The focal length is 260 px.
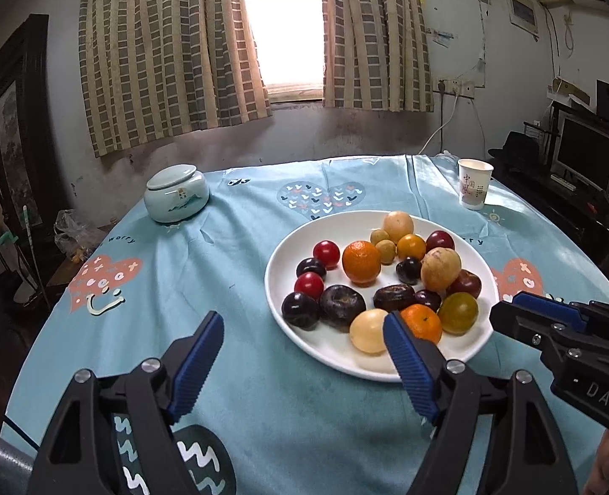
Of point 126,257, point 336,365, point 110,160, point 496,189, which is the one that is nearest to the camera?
point 336,365

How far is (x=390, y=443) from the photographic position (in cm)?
14.8

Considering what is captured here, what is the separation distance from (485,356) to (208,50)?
3.672ft

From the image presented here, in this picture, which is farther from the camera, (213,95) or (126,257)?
(213,95)

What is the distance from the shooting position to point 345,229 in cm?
35.4

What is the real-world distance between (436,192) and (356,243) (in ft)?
1.017

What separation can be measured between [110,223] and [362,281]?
1.434 metres

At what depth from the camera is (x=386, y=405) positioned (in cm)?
17.6

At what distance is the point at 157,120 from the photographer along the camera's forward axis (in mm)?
893

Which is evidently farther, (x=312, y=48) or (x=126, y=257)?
(x=312, y=48)

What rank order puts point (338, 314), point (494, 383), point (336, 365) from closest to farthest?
point (494, 383)
point (336, 365)
point (338, 314)

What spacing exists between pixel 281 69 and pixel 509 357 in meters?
1.125

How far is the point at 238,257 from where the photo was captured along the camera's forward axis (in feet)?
1.150

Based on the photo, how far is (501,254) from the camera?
30.1cm

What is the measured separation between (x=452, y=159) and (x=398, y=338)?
0.668m

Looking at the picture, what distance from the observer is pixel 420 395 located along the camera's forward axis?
0.073 m

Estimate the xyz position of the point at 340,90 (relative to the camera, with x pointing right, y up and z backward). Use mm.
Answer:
(137, 592, -845)

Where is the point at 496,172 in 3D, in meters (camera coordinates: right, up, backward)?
(0.982, 0.380, -1.016)

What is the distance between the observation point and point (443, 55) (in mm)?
808

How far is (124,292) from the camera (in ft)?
0.980

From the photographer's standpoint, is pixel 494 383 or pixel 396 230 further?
pixel 396 230

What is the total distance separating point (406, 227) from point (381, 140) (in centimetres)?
88.4

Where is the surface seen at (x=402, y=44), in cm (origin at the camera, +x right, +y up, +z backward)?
(36.9, 75.2, -69.6)
